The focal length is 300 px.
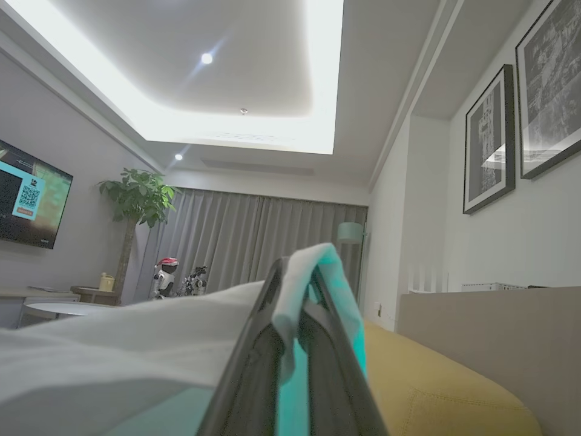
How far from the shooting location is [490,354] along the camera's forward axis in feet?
2.494

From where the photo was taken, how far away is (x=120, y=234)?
3.650 metres

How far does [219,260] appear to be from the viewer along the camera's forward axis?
13.417 feet

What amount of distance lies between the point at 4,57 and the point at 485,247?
11.651ft

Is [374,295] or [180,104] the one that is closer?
[374,295]

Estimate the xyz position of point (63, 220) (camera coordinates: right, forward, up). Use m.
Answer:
(-2.211, 2.870, -0.020)

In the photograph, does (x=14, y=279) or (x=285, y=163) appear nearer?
(x=14, y=279)

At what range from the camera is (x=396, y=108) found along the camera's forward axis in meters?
2.545

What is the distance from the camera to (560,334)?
1.815 feet

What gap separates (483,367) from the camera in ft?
2.575

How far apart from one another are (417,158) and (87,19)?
268.2 centimetres

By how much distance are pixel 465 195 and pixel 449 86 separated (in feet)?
2.354

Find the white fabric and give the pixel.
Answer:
(86, 345)

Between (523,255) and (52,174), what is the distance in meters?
3.420

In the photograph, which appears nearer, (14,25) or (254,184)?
(14,25)

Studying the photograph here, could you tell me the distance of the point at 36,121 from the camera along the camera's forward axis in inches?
101.30

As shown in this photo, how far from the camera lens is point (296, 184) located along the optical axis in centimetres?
423.6

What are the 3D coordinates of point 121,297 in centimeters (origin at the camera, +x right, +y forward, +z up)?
(-199.9, 343.9, -93.3)
